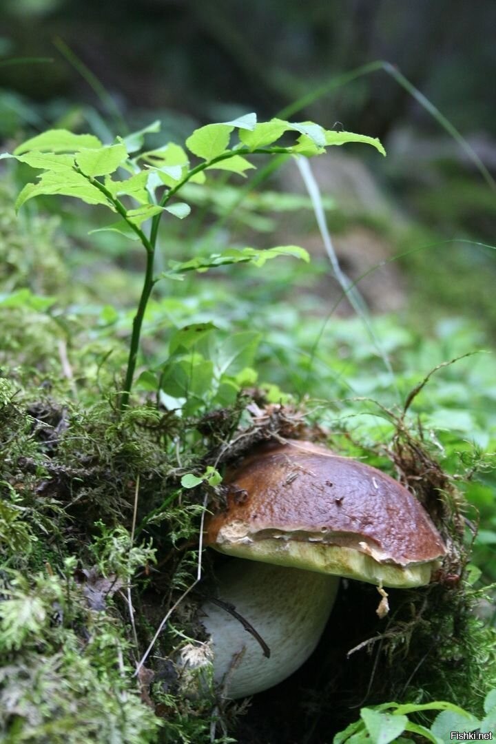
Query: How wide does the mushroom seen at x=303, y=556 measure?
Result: It's about 11.0 centimetres across.
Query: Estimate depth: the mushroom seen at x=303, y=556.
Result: Roughly 33.3 centimetres from the viewpoint.
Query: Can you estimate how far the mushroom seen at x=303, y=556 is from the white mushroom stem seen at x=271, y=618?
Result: Estimated: 5.9 centimetres.
